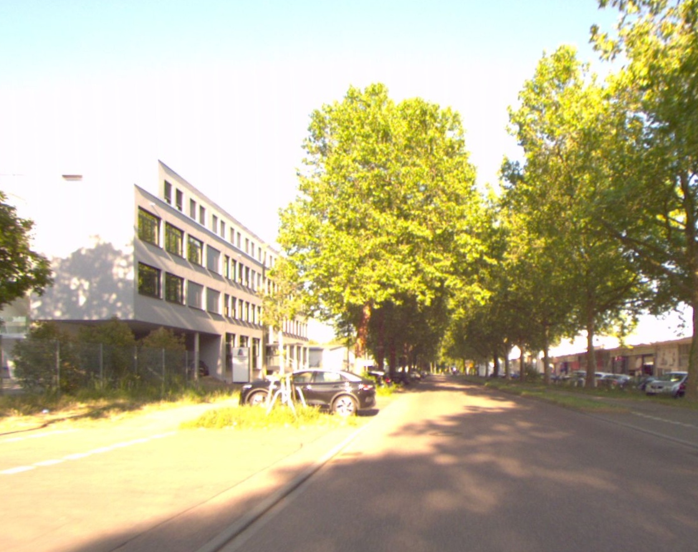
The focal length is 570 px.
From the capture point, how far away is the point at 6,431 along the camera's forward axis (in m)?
15.2

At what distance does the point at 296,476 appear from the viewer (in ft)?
29.5

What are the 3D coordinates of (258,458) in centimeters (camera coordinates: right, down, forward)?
(-169, 357, 1105)

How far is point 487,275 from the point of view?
29.6m

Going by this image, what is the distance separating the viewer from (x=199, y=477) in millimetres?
8991

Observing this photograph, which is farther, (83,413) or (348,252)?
(348,252)

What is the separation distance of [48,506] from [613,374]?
3257 cm

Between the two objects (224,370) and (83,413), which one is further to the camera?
(224,370)

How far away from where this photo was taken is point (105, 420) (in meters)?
17.0

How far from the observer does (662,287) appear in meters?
28.2

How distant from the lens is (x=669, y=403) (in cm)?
1643

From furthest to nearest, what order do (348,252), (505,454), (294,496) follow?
(348,252), (505,454), (294,496)

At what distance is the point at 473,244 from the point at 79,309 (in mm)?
23509

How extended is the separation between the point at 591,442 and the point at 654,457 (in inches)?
70.8

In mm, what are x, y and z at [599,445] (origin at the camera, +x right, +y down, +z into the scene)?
(4413, 2917, 9050)

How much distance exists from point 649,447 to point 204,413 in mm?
14247

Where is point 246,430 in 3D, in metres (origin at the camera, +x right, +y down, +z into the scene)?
(-2.65, 4.16, 15.31)

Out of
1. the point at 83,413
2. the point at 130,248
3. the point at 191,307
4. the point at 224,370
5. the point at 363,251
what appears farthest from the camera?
the point at 224,370

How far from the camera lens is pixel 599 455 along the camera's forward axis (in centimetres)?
798

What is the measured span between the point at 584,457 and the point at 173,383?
24.4 meters

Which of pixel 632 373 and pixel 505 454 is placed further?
pixel 632 373

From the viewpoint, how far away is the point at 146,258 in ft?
123

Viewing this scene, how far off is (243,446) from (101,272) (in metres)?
28.1
